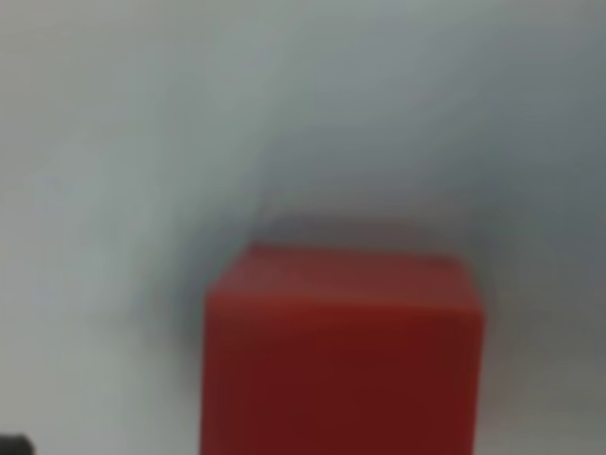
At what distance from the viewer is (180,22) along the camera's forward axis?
158 mm

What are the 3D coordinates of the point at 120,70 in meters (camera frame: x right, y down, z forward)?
(-0.032, -0.028, 0.159)

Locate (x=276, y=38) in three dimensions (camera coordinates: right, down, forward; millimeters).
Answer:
(-5, -33, 157)

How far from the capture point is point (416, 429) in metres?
0.125

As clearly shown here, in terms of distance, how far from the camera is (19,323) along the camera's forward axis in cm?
16.4

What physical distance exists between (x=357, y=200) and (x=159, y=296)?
0.040m

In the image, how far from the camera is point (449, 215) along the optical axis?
6.29 inches

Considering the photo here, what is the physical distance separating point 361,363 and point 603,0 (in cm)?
7.8

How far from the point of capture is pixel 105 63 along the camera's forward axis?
159mm

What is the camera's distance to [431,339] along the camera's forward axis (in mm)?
124

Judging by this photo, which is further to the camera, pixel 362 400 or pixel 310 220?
pixel 310 220

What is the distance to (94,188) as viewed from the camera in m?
0.161

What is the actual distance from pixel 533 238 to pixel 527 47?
0.034 meters

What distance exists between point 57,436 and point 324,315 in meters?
0.068

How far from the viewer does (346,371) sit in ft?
0.411

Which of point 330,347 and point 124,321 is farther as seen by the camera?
point 124,321

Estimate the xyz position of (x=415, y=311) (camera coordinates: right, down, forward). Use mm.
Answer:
(16, 12, 124)

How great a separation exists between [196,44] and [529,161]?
0.204 feet

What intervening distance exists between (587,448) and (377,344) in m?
0.059

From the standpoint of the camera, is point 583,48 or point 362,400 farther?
point 583,48

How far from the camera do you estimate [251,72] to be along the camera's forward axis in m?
0.158
